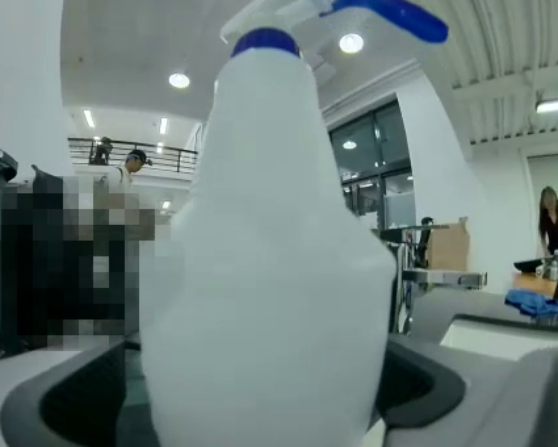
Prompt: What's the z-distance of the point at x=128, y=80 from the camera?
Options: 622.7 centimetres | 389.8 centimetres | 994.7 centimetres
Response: 389.8 centimetres

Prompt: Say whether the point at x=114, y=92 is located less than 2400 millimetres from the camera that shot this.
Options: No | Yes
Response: No

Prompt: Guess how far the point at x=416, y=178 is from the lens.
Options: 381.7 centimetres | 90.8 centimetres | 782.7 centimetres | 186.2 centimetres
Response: 381.7 centimetres

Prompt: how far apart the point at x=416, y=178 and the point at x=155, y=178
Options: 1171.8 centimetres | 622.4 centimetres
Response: 622.4 centimetres

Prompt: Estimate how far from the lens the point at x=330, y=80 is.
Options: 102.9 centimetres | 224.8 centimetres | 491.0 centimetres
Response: 491.0 centimetres

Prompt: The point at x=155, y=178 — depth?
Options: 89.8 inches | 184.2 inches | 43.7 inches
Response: 184.2 inches

